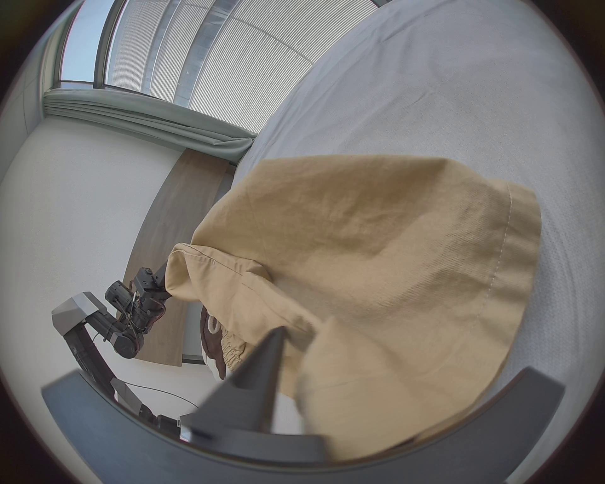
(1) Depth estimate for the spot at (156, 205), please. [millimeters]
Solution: 816 mm
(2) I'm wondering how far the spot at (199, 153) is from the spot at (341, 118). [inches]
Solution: 53.6 in
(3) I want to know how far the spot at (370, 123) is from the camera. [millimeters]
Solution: 176 mm
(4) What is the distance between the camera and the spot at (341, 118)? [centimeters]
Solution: 23.3 cm
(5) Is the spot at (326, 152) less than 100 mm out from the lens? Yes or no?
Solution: no
